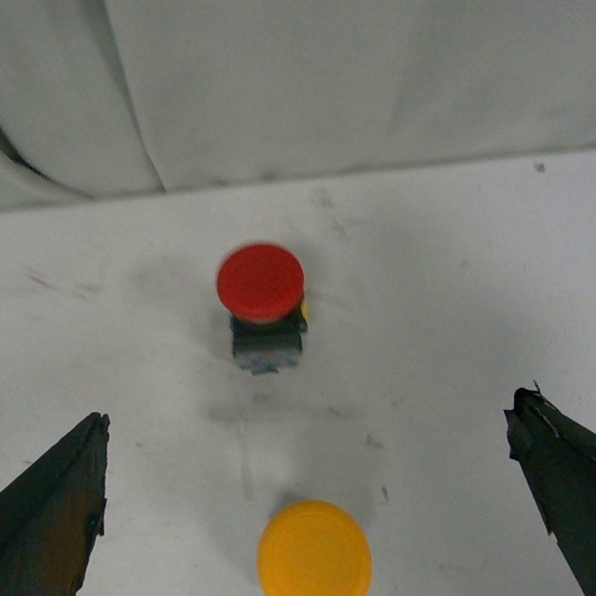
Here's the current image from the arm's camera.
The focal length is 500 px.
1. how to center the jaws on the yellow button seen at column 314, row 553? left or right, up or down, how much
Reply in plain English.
13 mm to the right and 84 mm down, roughly.
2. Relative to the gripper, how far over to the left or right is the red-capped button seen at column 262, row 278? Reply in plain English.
Something like 3 mm to the left.
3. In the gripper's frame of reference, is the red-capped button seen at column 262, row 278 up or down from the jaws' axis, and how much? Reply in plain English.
In the gripper's frame, the vertical correction needed to align with the red-capped button seen at column 262, row 278 is 28 mm down.
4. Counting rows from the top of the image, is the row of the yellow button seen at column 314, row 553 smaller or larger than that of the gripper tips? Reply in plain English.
The row number is larger for the yellow button seen at column 314, row 553.
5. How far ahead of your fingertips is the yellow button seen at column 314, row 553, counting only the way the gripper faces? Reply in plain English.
25 mm along the approach axis.
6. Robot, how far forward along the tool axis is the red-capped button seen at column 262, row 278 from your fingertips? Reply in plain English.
Something like 115 mm.
